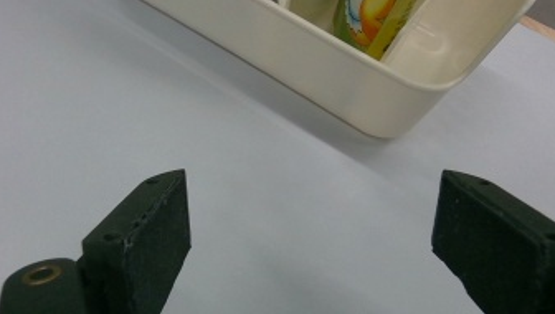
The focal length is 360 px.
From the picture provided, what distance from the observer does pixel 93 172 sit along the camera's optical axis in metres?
0.156

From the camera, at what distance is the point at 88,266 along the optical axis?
6.4 centimetres

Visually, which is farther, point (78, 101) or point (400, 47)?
point (400, 47)

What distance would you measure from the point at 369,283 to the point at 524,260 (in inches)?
3.62

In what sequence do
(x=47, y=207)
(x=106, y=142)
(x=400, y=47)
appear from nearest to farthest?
(x=47, y=207) → (x=106, y=142) → (x=400, y=47)

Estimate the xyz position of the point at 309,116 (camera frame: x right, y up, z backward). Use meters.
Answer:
(0.018, 0.022, -0.199)

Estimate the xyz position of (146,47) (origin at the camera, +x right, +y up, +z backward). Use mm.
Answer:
(-74, 62, -205)

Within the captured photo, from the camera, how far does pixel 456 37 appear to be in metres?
0.249

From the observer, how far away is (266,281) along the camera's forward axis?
14.3 centimetres

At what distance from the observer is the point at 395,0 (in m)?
0.150

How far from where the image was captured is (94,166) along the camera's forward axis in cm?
15.8

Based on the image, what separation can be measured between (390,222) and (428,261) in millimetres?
24

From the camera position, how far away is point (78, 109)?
173 millimetres

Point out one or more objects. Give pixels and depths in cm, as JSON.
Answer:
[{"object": "cream tub", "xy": [329, 61], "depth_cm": 16.7}]

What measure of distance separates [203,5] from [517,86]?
223 millimetres

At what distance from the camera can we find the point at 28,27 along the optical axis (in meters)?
0.197

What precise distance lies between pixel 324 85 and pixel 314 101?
0.054 feet

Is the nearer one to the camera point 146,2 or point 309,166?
point 309,166
